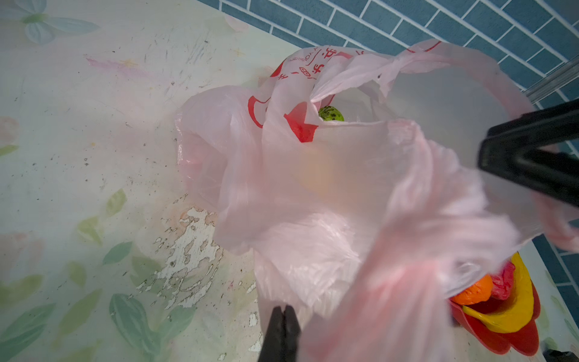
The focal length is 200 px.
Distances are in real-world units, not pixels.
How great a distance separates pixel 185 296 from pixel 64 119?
250 millimetres

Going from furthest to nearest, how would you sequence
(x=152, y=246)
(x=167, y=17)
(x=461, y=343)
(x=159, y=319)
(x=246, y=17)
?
(x=246, y=17) > (x=167, y=17) > (x=461, y=343) > (x=152, y=246) > (x=159, y=319)

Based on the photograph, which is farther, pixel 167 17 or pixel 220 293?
pixel 167 17

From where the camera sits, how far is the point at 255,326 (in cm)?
22.3

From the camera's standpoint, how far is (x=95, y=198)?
22.1 centimetres

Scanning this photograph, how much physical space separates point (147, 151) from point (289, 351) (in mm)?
285

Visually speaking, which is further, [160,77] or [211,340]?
[160,77]

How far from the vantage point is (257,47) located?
1.496ft

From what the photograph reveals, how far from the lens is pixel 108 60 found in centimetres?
30.4

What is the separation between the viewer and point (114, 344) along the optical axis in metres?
0.180

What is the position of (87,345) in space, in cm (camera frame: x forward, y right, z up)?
(17.4, -16.9, -12.2)

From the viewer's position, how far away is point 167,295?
20.8 centimetres

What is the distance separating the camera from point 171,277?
215mm

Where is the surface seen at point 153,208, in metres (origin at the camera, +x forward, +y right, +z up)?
(0.237, -0.152, -0.016)

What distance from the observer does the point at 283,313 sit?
8.5cm

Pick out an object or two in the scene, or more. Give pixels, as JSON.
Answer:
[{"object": "plastic bag", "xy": [313, 204]}]

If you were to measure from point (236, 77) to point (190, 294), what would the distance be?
352 mm

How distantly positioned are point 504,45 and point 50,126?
956 mm
